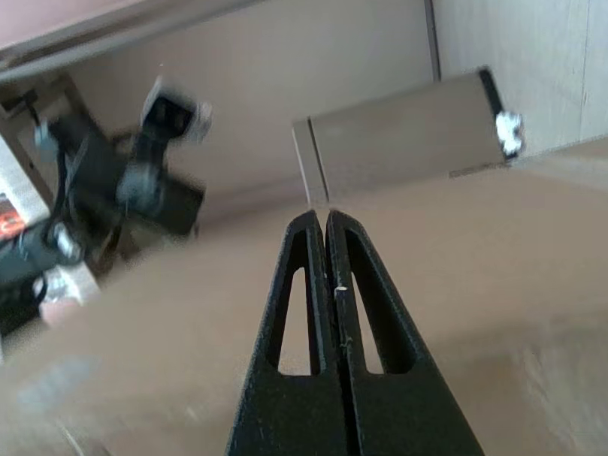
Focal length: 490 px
**Tell me how far into the scene the spot at pixel [47, 100] sits, measured from the camera. (Unit: m) Number only.**
0.874

**depth of the spot at pixel [459, 134]
(Unit: m) Number only.**
0.765

**From the camera, how far is the spot at pixel [248, 182] in m? Number only.**
1.132

**How far from the camera would you say the spot at pixel [252, 125] is in m? Number only.**
1.072

**In this picture, how far from the camera is the spot at pixel [490, 82] in m? Number only.**
0.738

